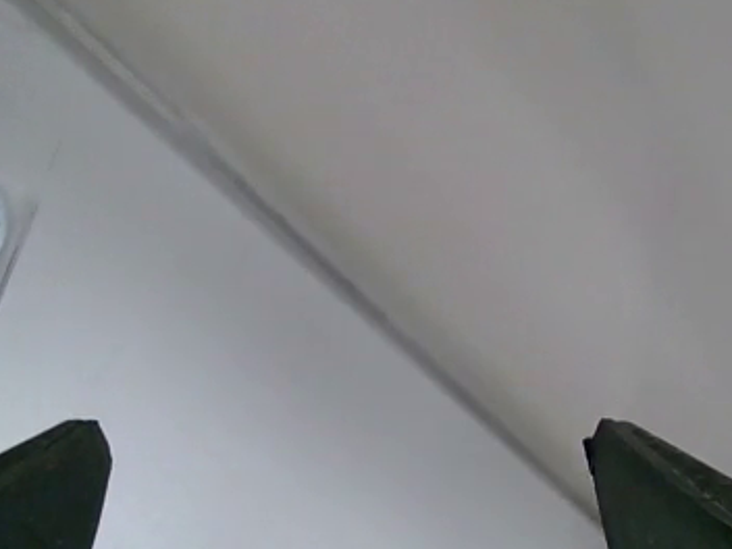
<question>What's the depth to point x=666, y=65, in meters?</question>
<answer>0.451</answer>
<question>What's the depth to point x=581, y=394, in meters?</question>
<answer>0.736</answer>
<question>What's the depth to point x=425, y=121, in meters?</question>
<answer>0.527</answer>
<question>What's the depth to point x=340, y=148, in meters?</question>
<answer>0.564</answer>
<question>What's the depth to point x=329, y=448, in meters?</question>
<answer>0.610</answer>
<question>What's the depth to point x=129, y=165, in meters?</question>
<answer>0.531</answer>
